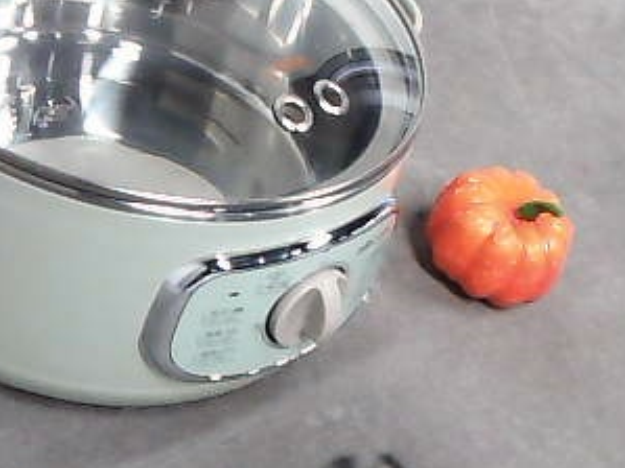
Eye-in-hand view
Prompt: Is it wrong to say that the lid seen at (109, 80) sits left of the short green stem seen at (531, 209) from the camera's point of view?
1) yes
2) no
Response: 2

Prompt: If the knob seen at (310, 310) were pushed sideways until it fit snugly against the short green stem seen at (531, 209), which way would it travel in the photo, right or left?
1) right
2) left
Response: 1

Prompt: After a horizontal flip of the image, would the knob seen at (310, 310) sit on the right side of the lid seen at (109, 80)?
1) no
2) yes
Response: 1

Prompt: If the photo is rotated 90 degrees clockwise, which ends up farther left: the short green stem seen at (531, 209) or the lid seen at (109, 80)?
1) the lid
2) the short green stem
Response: 2

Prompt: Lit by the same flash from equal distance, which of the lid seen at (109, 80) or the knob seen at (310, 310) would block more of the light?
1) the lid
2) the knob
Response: 1

